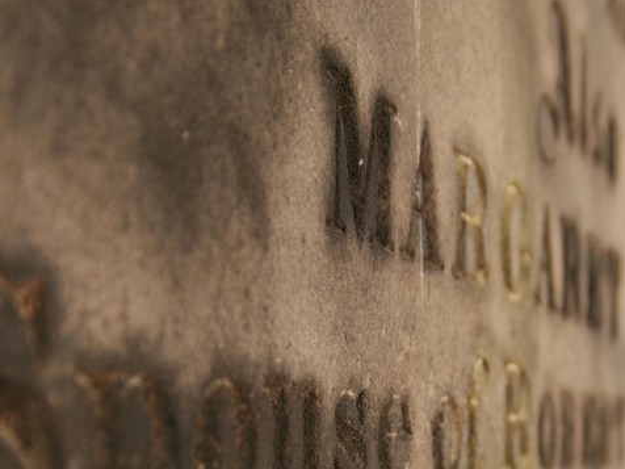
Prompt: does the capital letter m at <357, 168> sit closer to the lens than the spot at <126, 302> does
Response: Nope.

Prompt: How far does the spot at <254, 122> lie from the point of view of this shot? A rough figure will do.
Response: 37 cm.

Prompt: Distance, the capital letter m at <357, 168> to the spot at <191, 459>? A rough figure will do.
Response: 9 cm.

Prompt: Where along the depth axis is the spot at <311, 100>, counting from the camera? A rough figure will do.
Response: 39 cm.

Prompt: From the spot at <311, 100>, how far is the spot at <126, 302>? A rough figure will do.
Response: 8 cm.

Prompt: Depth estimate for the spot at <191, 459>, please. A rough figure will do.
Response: 35 cm.

